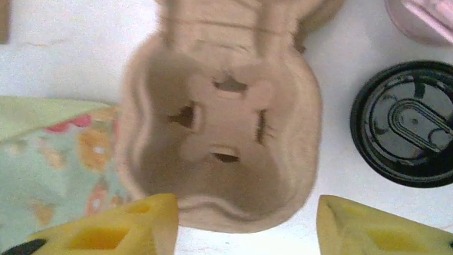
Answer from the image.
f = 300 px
Query: The gripper must shift which way to line up with the pink cup at 431,6, left or right? Format: JSON
Result: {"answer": "right"}
Query: How far should you strafe to line up with the brown pulp cup carrier at 220,124 in cm? Format: JSON Use signs: + is right.
Result: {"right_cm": -1.8}
Query: How much distance separates the camera from the pink cup at 431,6 in cm? Format: JSON
Result: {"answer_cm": 16.4}
